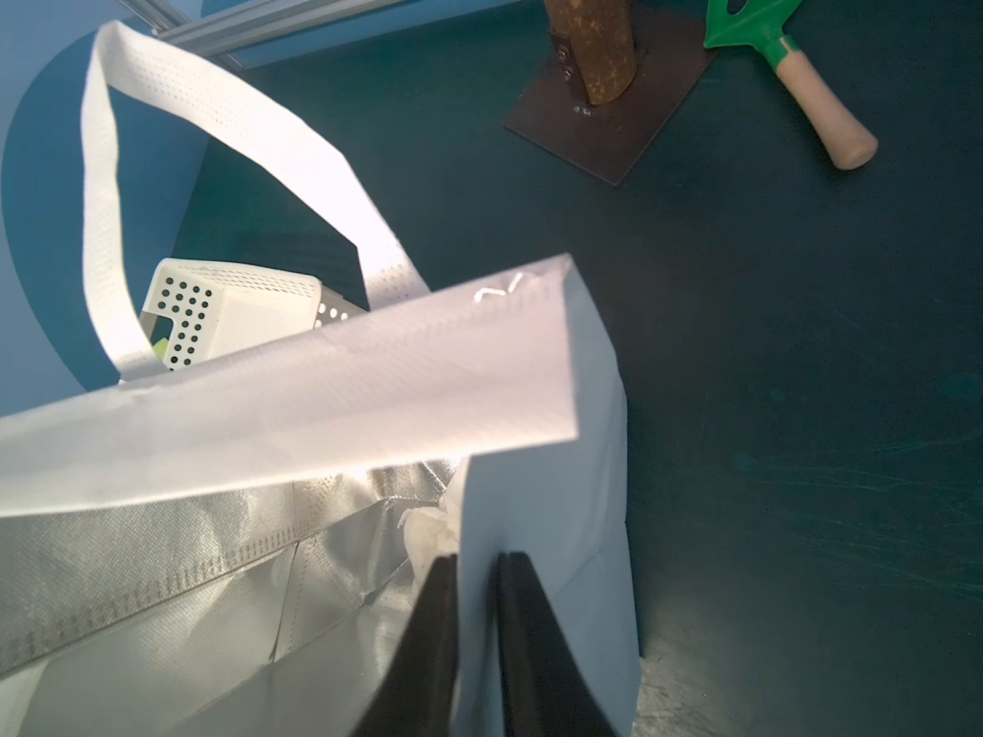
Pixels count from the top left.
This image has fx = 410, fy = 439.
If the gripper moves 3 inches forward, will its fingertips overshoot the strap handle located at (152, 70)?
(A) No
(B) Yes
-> (A)
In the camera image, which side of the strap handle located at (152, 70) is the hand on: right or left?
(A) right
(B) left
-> (A)
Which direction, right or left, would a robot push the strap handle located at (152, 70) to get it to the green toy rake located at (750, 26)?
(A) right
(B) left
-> (A)
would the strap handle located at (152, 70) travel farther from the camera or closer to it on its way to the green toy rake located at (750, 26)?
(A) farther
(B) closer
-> (A)
